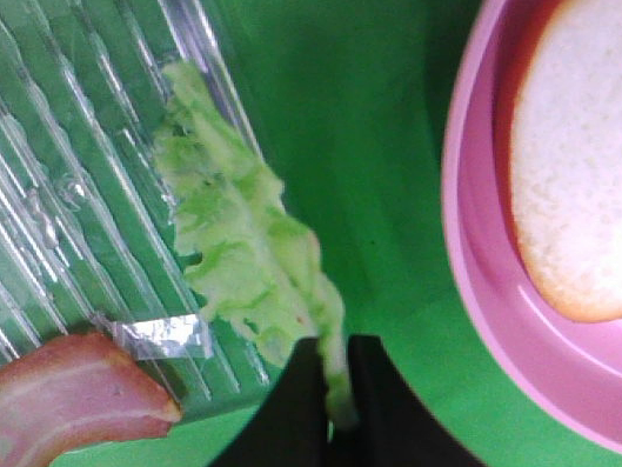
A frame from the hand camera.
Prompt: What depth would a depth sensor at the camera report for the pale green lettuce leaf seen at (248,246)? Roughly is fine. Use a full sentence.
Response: From the lens, the pale green lettuce leaf seen at (248,246) is about 176mm away.

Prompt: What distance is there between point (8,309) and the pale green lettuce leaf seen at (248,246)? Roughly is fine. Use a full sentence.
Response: The estimated distance from the pale green lettuce leaf seen at (248,246) to point (8,309) is 87mm.

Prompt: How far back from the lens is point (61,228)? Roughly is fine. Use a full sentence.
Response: Point (61,228) has a depth from the camera of 184mm.

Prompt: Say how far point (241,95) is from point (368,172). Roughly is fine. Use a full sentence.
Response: Measured in 3D, the distance from point (241,95) to point (368,172) is 42mm.

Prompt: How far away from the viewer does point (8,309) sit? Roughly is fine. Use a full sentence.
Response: The range from the camera to point (8,309) is 199mm.

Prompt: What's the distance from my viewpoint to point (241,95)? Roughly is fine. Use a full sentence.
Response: Point (241,95) sits 161mm from the camera.

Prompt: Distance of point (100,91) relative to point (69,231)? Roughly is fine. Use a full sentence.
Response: A string stretched from point (69,231) to point (100,91) would measure 47mm.

